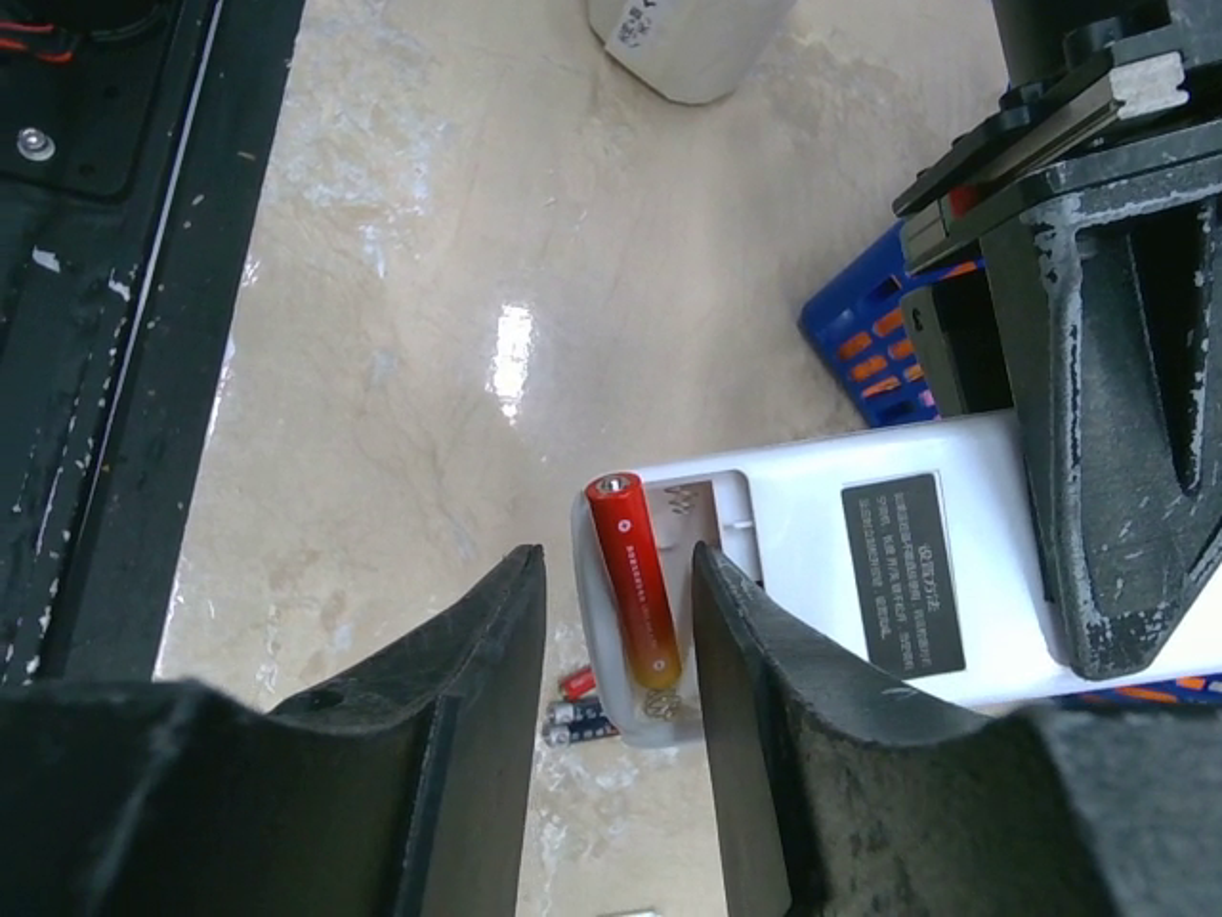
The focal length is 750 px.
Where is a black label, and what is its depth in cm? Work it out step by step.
Location: (898, 539)
Edges: (888, 482), (918, 674)
Apparent size = sqrt((918 - 888)**2 + (674 - 482)**2) = 194 px
Actual size ~ 3.6 cm
Depth = focal length * actual size / apparent size = 750 * 3.6 / 194 = 13.9 cm
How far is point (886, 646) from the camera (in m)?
0.136
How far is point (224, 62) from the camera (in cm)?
37.3
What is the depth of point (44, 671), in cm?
29.8
